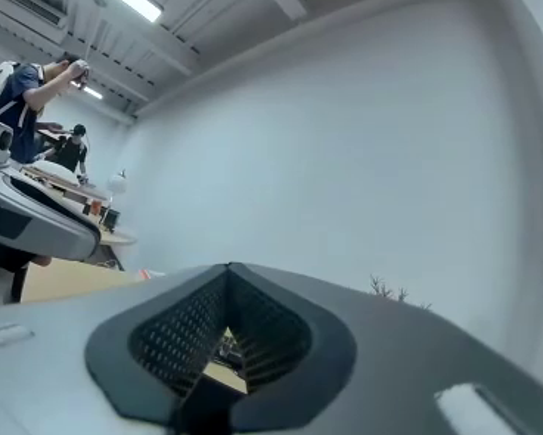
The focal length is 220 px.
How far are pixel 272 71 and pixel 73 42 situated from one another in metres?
3.98

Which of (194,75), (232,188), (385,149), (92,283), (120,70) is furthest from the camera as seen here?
(120,70)

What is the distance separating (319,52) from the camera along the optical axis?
1.29m

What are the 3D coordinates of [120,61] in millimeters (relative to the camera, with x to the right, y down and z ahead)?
(-2773, -2785, 2812)

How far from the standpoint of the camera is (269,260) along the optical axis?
1.21m

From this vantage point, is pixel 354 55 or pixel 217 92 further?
pixel 217 92

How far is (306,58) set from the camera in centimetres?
136.1

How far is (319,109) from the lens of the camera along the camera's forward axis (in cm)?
121.6

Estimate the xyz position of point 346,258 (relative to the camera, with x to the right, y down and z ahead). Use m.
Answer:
(0.313, 0.179, 0.963)

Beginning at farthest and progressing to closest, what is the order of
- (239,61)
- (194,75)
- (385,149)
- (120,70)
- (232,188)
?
(120,70)
(194,75)
(239,61)
(232,188)
(385,149)

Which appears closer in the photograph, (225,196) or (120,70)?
(225,196)

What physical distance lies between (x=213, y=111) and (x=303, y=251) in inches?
64.79

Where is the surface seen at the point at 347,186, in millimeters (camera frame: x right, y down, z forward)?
(355, -134, 1028)

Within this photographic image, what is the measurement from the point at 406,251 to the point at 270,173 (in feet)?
2.75

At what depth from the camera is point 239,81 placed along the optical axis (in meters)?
1.82

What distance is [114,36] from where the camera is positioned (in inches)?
83.99

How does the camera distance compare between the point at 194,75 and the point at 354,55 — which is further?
the point at 194,75

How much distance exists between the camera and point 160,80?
3301mm

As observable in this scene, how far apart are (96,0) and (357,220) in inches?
102.76

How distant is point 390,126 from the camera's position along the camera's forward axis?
0.94m

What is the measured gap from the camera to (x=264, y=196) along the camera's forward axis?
4.364 feet

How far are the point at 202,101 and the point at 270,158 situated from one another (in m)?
1.47

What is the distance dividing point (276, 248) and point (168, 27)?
285.3 centimetres
